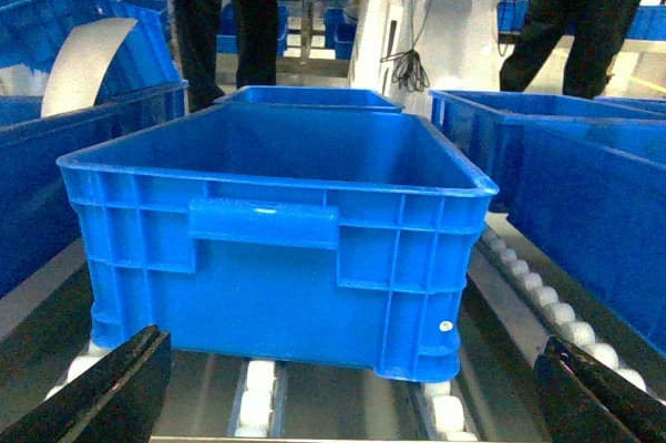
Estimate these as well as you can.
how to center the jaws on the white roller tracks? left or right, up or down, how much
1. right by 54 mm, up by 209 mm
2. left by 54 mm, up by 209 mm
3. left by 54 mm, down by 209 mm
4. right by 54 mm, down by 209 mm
3
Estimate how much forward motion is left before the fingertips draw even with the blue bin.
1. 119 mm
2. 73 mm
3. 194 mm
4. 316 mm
3
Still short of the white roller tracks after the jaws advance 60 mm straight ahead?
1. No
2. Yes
2
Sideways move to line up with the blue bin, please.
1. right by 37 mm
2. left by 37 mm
2
